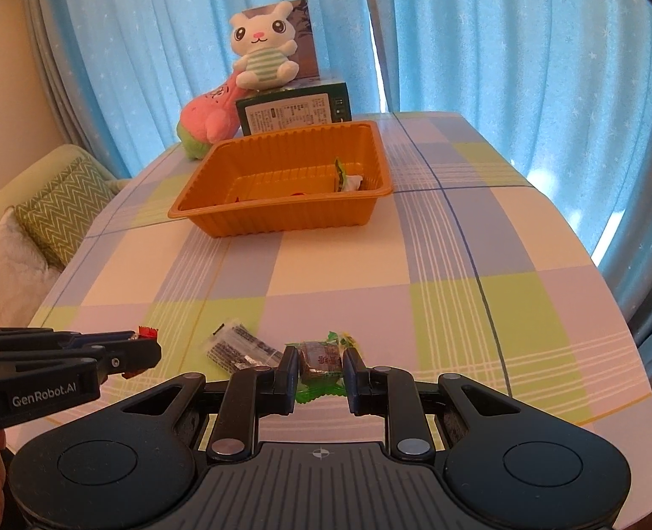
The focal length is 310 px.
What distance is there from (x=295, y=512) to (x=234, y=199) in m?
0.473

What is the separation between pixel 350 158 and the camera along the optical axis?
49.1 cm

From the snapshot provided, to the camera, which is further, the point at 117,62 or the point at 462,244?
the point at 117,62

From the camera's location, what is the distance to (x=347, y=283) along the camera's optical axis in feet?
1.054

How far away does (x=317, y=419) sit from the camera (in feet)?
0.724

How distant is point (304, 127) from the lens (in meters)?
0.475

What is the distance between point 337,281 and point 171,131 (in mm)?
1078

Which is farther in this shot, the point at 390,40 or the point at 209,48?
the point at 209,48

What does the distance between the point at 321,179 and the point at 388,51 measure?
1.480 ft

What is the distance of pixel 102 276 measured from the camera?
39.3 cm

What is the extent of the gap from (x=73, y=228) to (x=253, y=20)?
3.271 feet

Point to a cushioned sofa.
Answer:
(45, 207)

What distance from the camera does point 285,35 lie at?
1.534 feet

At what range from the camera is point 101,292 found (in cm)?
36.7

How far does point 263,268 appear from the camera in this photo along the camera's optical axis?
1.164 feet

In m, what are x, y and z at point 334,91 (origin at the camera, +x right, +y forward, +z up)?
(0.015, 0.497, 0.303)

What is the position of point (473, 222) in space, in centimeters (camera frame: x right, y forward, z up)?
(18.4, 36.4, 5.4)

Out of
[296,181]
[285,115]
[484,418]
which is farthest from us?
[285,115]

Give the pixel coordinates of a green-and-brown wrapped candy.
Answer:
[321, 361]

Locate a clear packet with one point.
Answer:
(240, 349)
